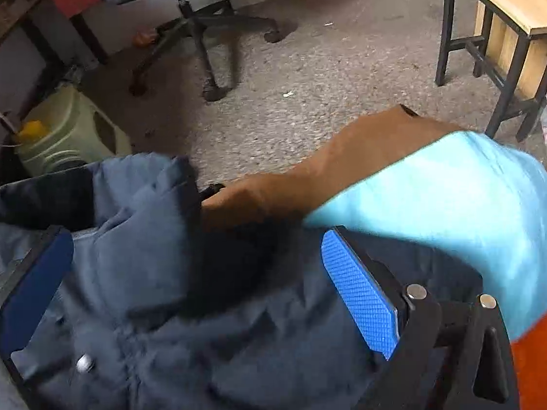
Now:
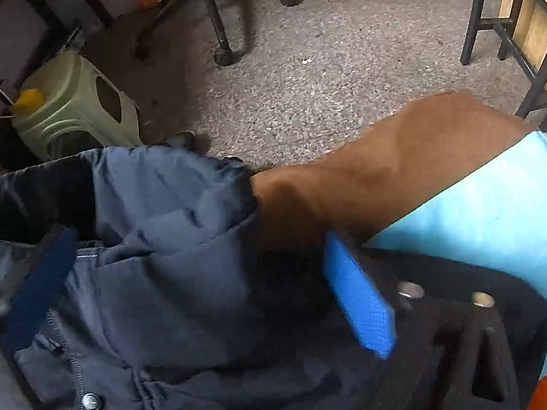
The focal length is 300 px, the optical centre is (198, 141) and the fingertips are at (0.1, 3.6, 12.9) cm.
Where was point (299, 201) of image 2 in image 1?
[252, 200]
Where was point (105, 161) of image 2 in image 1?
[103, 169]
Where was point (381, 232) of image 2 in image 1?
[307, 216]
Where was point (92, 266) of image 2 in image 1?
[91, 241]
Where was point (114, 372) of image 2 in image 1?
[104, 332]
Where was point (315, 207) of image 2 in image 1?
[263, 204]
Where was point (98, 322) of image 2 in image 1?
[94, 285]
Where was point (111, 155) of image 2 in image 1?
[107, 164]
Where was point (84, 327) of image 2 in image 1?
[83, 293]
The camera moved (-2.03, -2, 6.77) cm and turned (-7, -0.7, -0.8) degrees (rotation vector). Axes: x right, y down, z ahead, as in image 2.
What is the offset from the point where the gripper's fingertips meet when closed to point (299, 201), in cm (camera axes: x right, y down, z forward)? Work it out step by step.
In image 1: (252, 200)
Lens distortion: too large to triangulate
Depth: about 19.1 cm
Right of the camera: about 6.8 cm
Down from the camera: about 4.0 cm
From the fingertips = (right, down, depth) - fingertips = (6.8, 4.0, 19.1) - (0.1, 3.6, 12.9) = (6.7, 0.4, 6.2) cm
Between the fingers? no
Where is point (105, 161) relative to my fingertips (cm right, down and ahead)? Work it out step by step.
In image 1: (103, 169)
Lens distortion: small
Without the rotation = (103, 169) rotated by (7, 0.7, 0.8) degrees = (107, 131)
Parallax in y = 131 - 161 = -30 px
Pixels from centre = 131 - 141 = -10 px
Depth = (focal length * move down - pixels from centre * move ahead) / parallax = (300 * (-2) - (-10) * 6.77) / (-30) = (-600 - (-67.7)) / (-30) = -532.3 / (-30) = 17.7 cm
Right of the camera: about -5.7 cm
Down from the camera: about 1.2 cm
From the fingertips = (right, down, depth) - fingertips = (-5.7, 1.2, 17.7) - (0.1, 3.6, 12.9) = (-5.8, -2.4, 4.8) cm
Between the fingers? no
